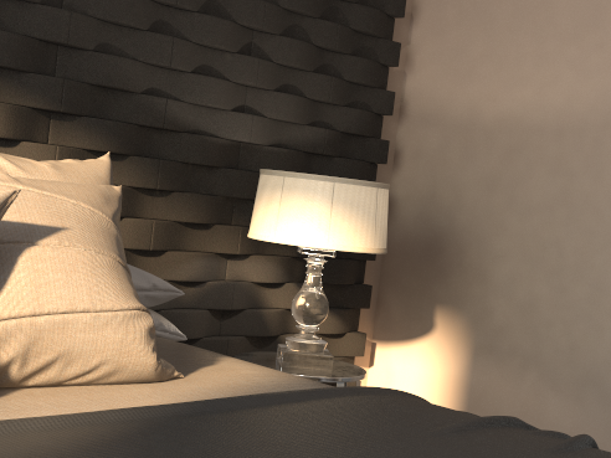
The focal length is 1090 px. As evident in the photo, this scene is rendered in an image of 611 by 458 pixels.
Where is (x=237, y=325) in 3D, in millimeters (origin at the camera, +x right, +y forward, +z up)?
(-244, 3965, -351)

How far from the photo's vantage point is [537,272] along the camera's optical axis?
163 inches

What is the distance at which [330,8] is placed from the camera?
4173 millimetres

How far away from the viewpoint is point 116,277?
2202 mm

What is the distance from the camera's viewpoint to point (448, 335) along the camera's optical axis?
14.5 ft

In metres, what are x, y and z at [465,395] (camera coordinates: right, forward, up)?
(0.64, 4.34, -0.67)

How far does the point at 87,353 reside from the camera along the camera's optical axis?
211 centimetres

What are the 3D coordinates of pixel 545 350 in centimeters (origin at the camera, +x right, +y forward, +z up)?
(91, 410, -46)

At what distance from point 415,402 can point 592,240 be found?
1.90 meters

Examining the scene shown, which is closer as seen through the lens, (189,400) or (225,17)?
(189,400)

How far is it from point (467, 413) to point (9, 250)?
101cm

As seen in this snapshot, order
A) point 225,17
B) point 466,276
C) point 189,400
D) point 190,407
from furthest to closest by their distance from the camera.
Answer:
1. point 466,276
2. point 225,17
3. point 189,400
4. point 190,407

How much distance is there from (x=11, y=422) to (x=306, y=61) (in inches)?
101

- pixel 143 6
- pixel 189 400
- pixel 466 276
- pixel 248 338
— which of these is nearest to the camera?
pixel 189 400

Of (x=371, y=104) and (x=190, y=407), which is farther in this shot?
(x=371, y=104)

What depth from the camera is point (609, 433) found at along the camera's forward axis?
391cm

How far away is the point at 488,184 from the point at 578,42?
646 mm

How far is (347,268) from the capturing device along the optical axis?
4346mm

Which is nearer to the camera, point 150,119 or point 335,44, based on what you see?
point 150,119

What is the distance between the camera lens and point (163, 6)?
3568mm

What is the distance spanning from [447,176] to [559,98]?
22.8 inches

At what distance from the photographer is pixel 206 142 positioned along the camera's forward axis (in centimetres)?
371

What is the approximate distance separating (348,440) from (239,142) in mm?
2156
